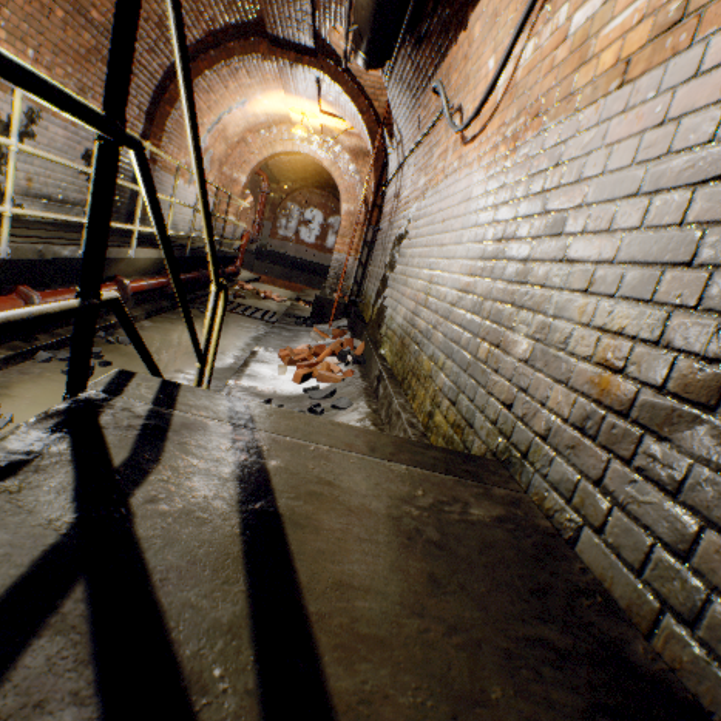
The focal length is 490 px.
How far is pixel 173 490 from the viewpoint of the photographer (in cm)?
103

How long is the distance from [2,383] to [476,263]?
3531mm

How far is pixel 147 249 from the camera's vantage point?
6648 millimetres

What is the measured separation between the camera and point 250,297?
12461 millimetres

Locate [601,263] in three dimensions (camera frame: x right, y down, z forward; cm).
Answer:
(71, -28, 151)

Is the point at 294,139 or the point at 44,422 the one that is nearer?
the point at 44,422

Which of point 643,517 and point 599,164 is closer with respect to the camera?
point 643,517

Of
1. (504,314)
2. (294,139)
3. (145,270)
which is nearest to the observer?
(504,314)

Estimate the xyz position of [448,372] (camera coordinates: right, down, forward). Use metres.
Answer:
(0.48, 0.07, 2.75)

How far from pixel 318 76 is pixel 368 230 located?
2.92 meters

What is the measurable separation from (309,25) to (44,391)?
6895 mm

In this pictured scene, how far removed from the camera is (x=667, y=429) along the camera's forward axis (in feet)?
3.53

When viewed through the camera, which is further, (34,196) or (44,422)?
(34,196)

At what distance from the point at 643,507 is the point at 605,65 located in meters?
1.52

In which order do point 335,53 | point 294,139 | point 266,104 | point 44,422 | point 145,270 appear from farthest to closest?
point 294,139, point 266,104, point 335,53, point 145,270, point 44,422

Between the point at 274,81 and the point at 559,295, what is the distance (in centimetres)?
1136

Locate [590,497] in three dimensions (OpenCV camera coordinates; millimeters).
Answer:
(582, 352, 1263)

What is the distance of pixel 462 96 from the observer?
4.05 metres

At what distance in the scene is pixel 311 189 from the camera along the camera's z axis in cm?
2951

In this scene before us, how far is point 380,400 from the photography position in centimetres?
403

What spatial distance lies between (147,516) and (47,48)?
22.8ft

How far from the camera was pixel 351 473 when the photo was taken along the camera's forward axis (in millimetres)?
1368

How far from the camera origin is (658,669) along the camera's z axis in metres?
0.90
